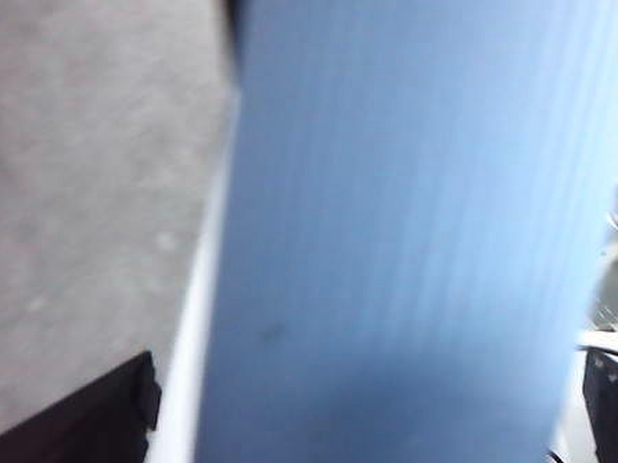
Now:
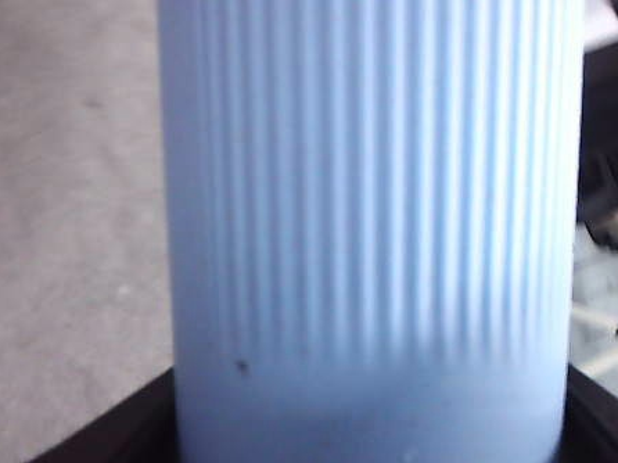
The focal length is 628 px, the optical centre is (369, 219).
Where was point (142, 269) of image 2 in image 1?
[54, 279]
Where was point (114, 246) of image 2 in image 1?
[20, 259]
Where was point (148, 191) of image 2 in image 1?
[50, 199]
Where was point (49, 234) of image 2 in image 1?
out of view
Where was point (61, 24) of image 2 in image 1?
out of view
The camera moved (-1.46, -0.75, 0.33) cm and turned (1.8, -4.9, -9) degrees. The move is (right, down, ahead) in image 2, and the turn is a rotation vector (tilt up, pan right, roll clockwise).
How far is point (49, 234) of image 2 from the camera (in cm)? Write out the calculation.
Match in image 1: out of view, so can't triangulate
Depth ≈ 26.5 cm
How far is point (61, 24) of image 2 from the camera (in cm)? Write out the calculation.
Match in image 1: out of view, so can't triangulate
Depth ≈ 31.7 cm
